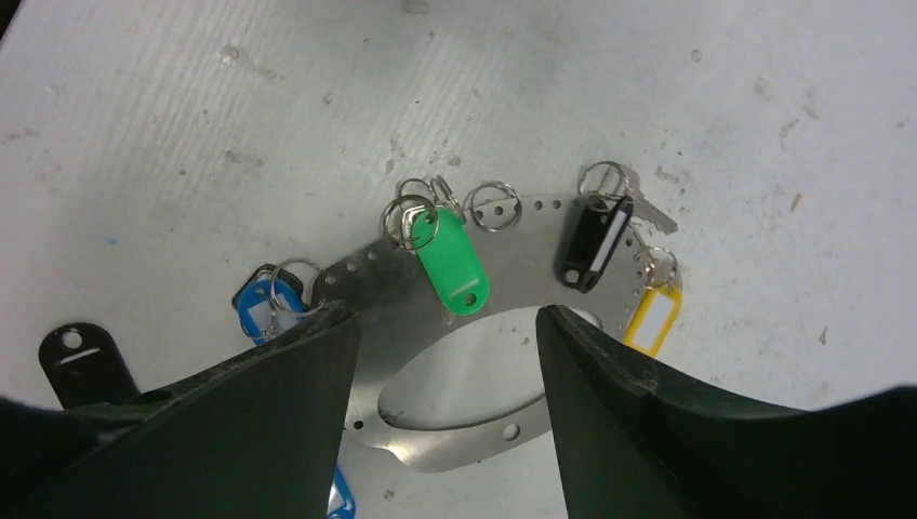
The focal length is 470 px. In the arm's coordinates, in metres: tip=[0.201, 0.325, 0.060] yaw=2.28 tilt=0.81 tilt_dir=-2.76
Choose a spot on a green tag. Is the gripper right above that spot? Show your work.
Green tag: pixel (456, 275)
Where the gripper would land: (406, 287)
Gap right in the image ~ 0.018 m
Gap up in the image ~ 0.006 m
Image right, in the arm's axes = (cos(yaw), sin(yaw)) = (cos(2.28), sin(2.28)) = (-0.651, 0.759)
Image up, in the arm's axes = (-sin(yaw), cos(yaw)) = (-0.759, -0.651)
Move = gap right * image right + gap up * image up = 0.018 * (-0.651, 0.759) + 0.006 * (-0.759, -0.651) = (-0.016, 0.010) m
Target = tip + move = (0.201, 0.325) + (-0.016, 0.010) = (0.185, 0.335) m
Distance to move = sqrt((-0.016)**2 + 0.010**2) = 0.019 m
Lined up (within 0.02 m)? 0.019 < 0.02, so yes
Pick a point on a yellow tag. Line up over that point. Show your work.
Yellow tag: pixel (660, 305)
Where the gripper would land: (406, 287)
Gap right in the image ~ 0.135 m
Gap up in the image ~ -0.017 m
Image right, in the arm's axes = (cos(yaw), sin(yaw)) = (cos(2.28), sin(2.28)) = (-0.651, 0.759)
Image up, in the arm's axes = (-sin(yaw), cos(yaw)) = (-0.759, -0.651)
Move = gap right * image right + gap up * image up = 0.135 * (-0.651, 0.759) + (-0.017) * (-0.759, -0.651) = (-0.075, 0.114) m
Target = tip + move = (0.201, 0.325) + (-0.075, 0.114) = (0.126, 0.439) m
Distance to move = sqrt((-0.075)**2 + 0.114**2) = 0.136 m
Lined up before the move (within 0.02 m)? 0.136 >= 0.02, so no
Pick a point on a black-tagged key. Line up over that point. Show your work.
Black-tagged key: pixel (602, 222)
Where the gripper would land: (406, 287)
Gap right in the image ~ 0.090 m
Gap up in the image ~ 0.027 m
Image right, in the arm's axes = (cos(yaw), sin(yaw)) = (cos(2.28), sin(2.28)) = (-0.651, 0.759)
Image up, in the arm's axes = (-sin(yaw), cos(yaw)) = (-0.759, -0.651)
Move = gap right * image right + gap up * image up = 0.090 * (-0.651, 0.759) + 0.027 * (-0.759, -0.651) = (-0.079, 0.051) m
Target = tip + move = (0.201, 0.325) + (-0.079, 0.051) = (0.122, 0.376) m
Distance to move = sqrt((-0.079)**2 + 0.051**2) = 0.094 m
Lined up before the move (within 0.02 m)? 0.094 >= 0.02, so no
